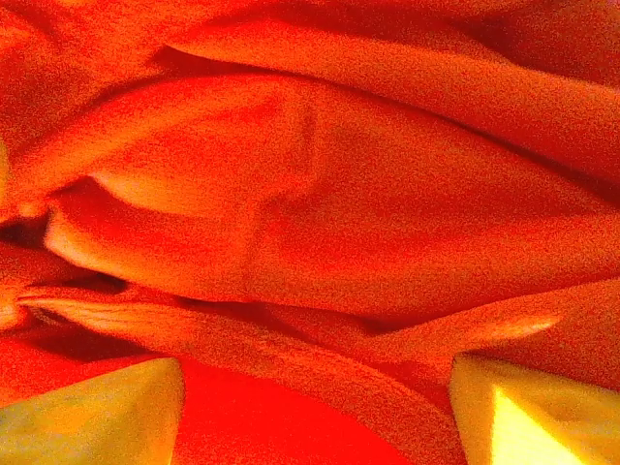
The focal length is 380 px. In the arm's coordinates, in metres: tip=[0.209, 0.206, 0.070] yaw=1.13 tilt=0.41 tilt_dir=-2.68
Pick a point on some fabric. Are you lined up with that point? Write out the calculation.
Fabric: pixel (317, 198)
Going straight down, the gripper lands at: (321, 370)
Error right in the image: about -0.003 m
Error up in the image: about 0.043 m
Image right, in the arm's axes = (cos(yaw), sin(yaw)) = (cos(1.13), sin(1.13)) = (0.427, 0.904)
Image up, in the arm's axes = (-sin(yaw), cos(yaw)) = (-0.904, 0.427)
Move = error right * image right + error up * image up = -0.003 * (0.427, 0.904) + 0.043 * (-0.904, 0.427) = (-0.040, 0.016) m
Goal = tip + move = (0.209, 0.206) + (-0.040, 0.016) = (0.169, 0.222) m
Length of the move = sqrt((-0.040)^2 + 0.016^2) = 0.043 m
Lined up (within 0.02 m)? 0.043 >= 0.02, so no
